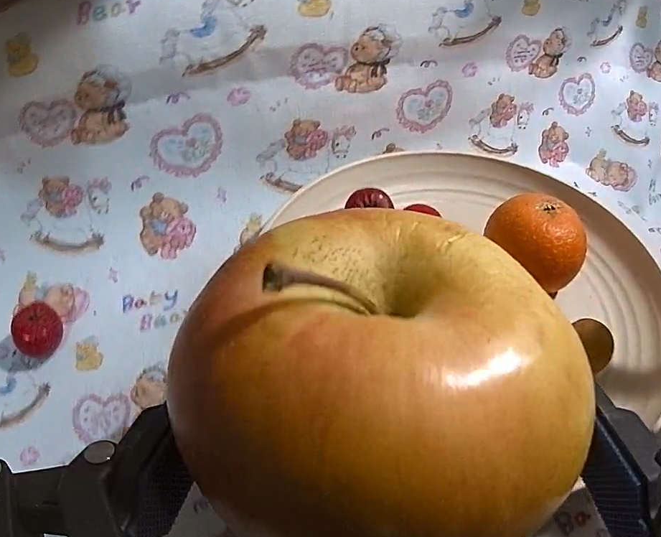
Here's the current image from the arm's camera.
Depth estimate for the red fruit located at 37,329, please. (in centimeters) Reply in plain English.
The camera is separated from the red fruit located at 37,329 by 16.7 centimeters.

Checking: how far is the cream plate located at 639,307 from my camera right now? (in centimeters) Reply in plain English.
The cream plate located at 639,307 appears at a camera distance of 17.5 centimeters.

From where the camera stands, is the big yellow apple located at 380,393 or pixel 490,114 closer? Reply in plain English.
The nearer to the camera, of the big yellow apple located at 380,393 and pixel 490,114, is the big yellow apple located at 380,393.

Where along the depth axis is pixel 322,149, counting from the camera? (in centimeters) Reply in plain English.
Along the camera's viewing axis, pixel 322,149 is 22.9 centimeters out.

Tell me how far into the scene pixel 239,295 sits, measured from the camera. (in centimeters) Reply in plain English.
Pixel 239,295 has a depth from the camera of 7.8 centimeters.

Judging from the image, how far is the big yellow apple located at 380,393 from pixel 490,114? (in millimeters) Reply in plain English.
distance from the big yellow apple located at 380,393 to pixel 490,114 is roughly 241 millimeters

